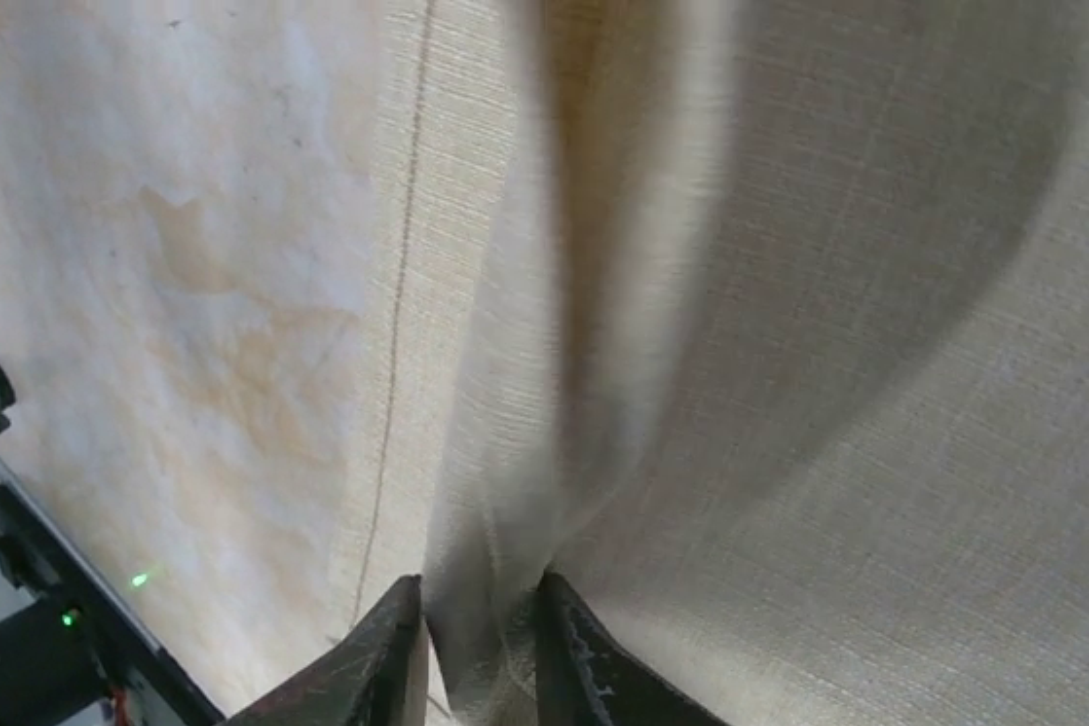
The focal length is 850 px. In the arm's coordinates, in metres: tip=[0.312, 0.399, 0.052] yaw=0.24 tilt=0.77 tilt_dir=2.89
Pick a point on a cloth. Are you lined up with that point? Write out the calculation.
Cloth: at (852, 316)
Where the gripper would land, going straight down: (482, 588)
Gap right in the image ~ 0.044 m
Gap up in the image ~ 0.054 m
Image right, in the arm's axes = (cos(yaw), sin(yaw)) = (cos(0.24), sin(0.24)) = (0.971, 0.238)
Image up, in the arm's axes = (-sin(yaw), cos(yaw)) = (-0.238, 0.971)
Move = gap right * image right + gap up * image up = 0.044 * (0.971, 0.238) + 0.054 * (-0.238, 0.971) = (0.030, 0.063) m
New position = tip + move = (0.312, 0.399) + (0.030, 0.063) = (0.342, 0.462) m
Distance to move = sqrt(0.030**2 + 0.063**2) = 0.070 m
Lined up (within 0.02 m)? 0.070 >= 0.02, so no
